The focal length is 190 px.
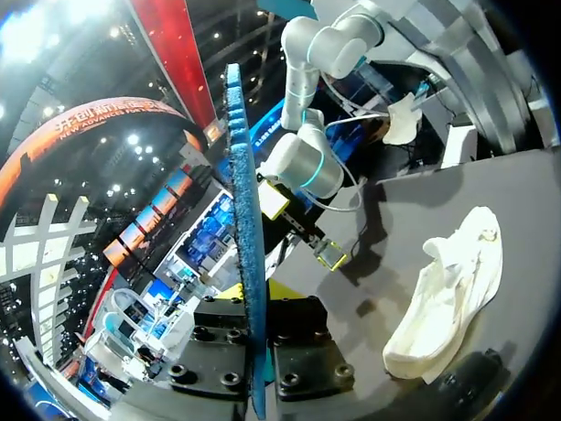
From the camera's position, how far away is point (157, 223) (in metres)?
5.569

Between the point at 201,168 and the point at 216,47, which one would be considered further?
the point at 201,168

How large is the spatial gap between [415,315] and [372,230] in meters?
0.386

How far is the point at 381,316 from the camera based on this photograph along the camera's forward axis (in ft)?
0.991

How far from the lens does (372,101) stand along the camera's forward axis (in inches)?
153.02

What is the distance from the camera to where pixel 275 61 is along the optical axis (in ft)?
18.445

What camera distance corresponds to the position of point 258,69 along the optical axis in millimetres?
5481

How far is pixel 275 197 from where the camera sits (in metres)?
0.162

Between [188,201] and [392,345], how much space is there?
6636mm

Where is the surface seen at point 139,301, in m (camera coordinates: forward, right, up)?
(4.575, -4.565, -3.022)

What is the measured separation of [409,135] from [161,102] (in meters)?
5.576

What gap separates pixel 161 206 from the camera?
5650 mm

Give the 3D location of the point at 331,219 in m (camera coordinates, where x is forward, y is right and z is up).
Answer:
(0.859, 0.233, -0.039)

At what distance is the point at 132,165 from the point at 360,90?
6.517 meters

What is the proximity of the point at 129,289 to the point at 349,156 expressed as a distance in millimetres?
7358

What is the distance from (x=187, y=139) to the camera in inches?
221.47

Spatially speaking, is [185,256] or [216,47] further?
[185,256]

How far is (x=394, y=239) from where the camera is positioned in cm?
42.8

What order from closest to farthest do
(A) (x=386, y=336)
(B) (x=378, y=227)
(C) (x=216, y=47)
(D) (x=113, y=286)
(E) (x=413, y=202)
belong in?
(A) (x=386, y=336) < (E) (x=413, y=202) < (B) (x=378, y=227) < (C) (x=216, y=47) < (D) (x=113, y=286)

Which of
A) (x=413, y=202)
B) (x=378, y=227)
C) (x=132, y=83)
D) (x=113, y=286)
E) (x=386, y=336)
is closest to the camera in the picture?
(x=386, y=336)

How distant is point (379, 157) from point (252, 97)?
16.745ft

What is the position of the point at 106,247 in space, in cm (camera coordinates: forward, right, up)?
(475.3, -620.3, -136.2)

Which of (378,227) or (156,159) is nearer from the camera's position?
(378,227)
